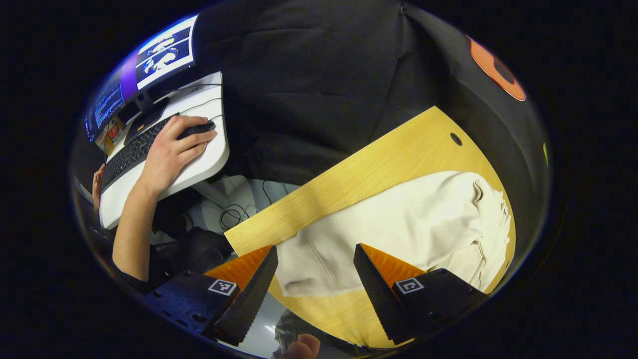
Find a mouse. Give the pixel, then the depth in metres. [197, 129], 0.20 metres
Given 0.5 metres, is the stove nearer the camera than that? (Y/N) not visible
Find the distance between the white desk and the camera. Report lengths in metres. 0.20
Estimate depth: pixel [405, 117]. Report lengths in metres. 0.64
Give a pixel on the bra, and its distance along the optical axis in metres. not in frame
